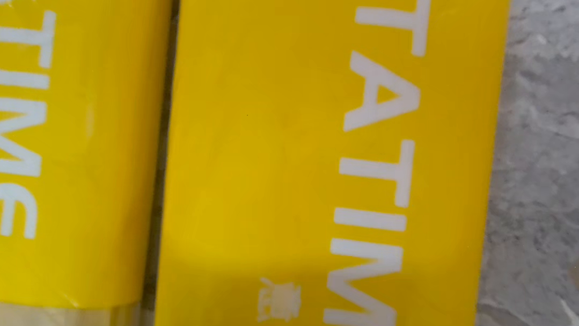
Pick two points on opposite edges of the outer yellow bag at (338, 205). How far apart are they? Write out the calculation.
True span ≈ 7.6 cm
Edges: (166, 188), (485, 221)
Apparent span = √((485 - 166)² + (221 - 188)²) = 321 px
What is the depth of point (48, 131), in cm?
8.9
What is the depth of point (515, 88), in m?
0.098
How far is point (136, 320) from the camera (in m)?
0.103
